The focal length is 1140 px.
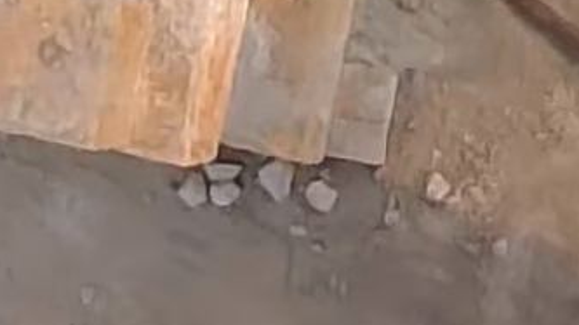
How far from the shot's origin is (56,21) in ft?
1.361

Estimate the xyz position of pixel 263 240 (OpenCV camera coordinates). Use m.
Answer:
(-0.015, 0.047, 0.707)

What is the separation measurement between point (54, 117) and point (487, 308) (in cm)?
33.3

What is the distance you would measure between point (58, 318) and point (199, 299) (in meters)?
0.096

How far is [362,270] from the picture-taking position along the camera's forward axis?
69.1 centimetres

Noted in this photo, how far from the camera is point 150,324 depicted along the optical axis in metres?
0.734

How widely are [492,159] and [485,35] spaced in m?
0.073

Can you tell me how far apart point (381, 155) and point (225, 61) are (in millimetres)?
233

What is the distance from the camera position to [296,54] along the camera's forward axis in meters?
0.625

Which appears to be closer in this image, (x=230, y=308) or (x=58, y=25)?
(x=58, y=25)

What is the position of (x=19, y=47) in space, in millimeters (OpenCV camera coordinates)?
(-96, -41, 419)

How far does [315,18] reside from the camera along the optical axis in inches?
24.57

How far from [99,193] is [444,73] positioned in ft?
0.756

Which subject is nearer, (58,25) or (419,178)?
(58,25)

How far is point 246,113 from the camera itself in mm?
625

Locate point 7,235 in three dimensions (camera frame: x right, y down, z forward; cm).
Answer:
(-17.8, 4.6, 75.9)

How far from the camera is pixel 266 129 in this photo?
24.61 inches

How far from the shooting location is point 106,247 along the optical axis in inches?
28.92

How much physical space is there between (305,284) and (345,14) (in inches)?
6.72

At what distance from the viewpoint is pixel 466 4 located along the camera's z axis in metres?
0.660
